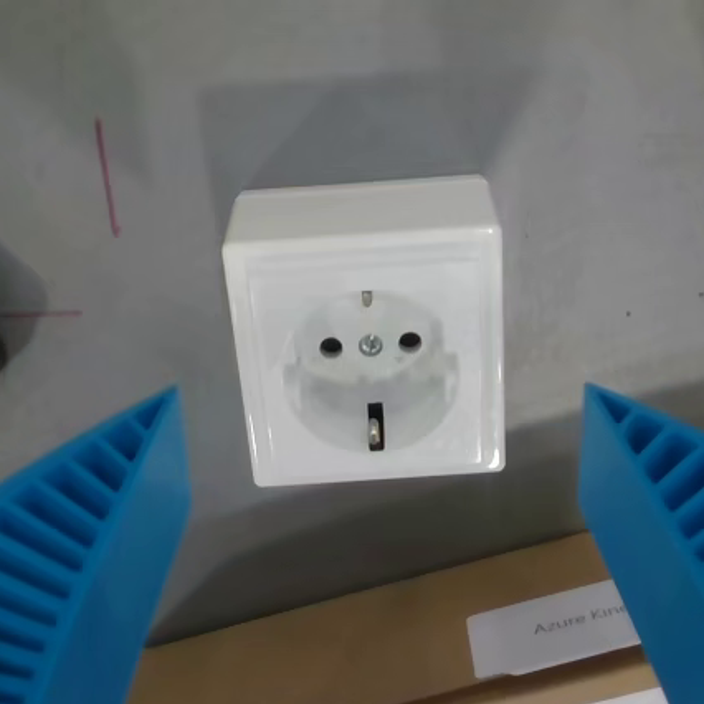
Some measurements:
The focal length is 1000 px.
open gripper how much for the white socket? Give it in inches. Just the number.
2.3

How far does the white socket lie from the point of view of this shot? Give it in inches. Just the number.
8.6

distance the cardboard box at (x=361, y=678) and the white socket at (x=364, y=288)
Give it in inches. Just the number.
4.4

